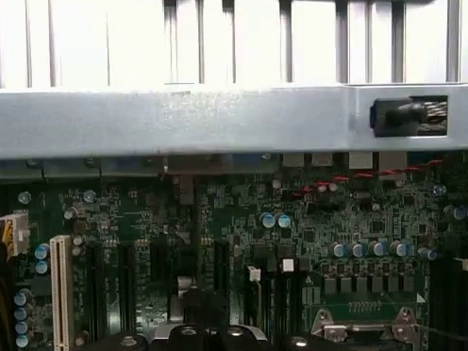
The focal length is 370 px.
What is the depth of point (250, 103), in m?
0.089
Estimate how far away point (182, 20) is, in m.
0.254
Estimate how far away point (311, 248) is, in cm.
24.3
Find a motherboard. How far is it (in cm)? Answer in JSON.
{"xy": [322, 245], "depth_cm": 24.3}
